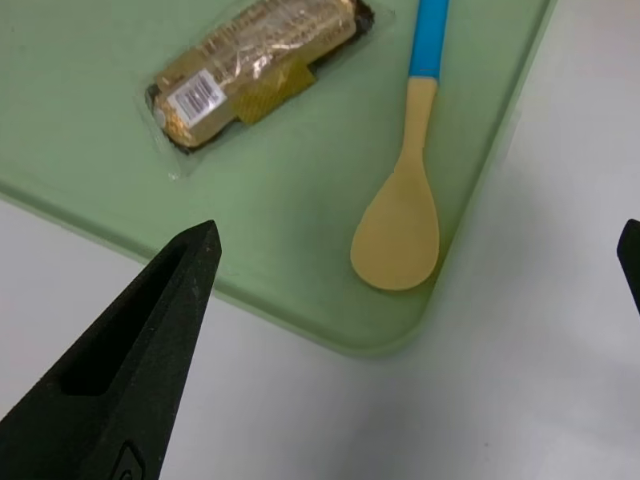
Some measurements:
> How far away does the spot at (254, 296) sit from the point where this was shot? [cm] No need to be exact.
The spot at (254, 296) sits about 27 centimeters away.
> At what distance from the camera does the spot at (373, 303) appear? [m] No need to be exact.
0.25 meters from the camera.
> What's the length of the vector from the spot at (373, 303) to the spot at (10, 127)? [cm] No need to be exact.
24 centimeters or so.
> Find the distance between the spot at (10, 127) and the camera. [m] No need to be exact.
It's roughly 0.33 meters from the lens.
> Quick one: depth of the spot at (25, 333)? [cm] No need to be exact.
Approximately 30 centimeters.
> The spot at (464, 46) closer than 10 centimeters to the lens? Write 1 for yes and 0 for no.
0
